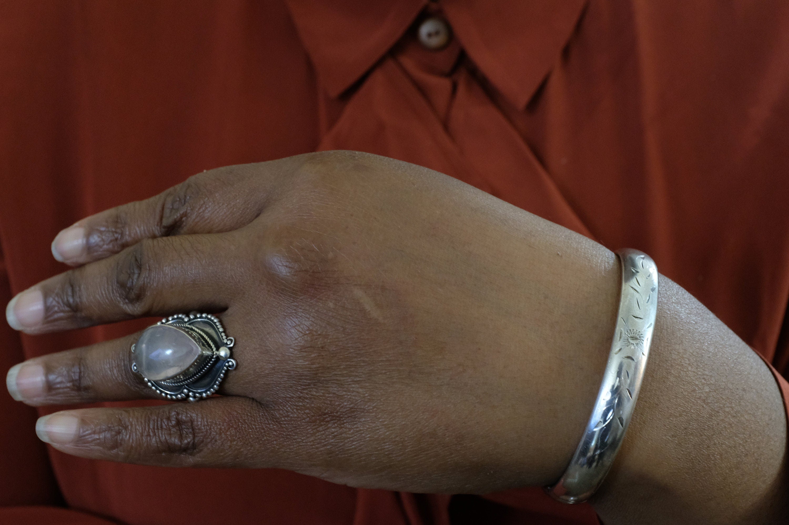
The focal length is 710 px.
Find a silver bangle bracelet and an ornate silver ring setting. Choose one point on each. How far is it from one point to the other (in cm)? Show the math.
Silver bangle bracelet: at (616, 381), depth: about 17.9 cm
Ornate silver ring setting: at (184, 356), depth: about 17.8 cm
Difference across the image: about 11.0 cm
Depth difference = 17.9 - 17.8 = 0.1 cm
Distance = sqrt(difference across the image^2 + depth difference^2) = sqrt(11.0^2 + 0.1^2) = 11.0 cm
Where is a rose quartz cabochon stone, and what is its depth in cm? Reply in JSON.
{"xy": [164, 352], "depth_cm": 17.9}
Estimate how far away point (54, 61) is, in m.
0.244
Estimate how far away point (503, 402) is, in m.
0.179
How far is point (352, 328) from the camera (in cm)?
17.7
